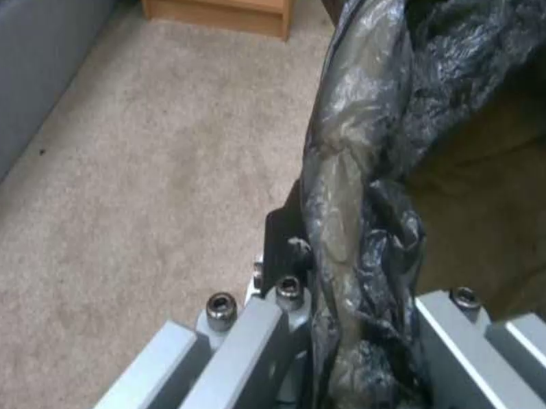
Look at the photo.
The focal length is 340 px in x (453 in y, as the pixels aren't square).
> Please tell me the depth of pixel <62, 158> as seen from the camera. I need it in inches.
approximately 24.0 in
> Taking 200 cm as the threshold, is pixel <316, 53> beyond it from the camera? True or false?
false
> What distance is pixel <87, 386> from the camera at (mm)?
approximately 410 mm
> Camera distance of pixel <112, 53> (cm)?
approximately 79.7 cm
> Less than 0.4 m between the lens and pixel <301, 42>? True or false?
false
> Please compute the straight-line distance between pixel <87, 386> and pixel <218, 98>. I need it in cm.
approximately 48.4 cm
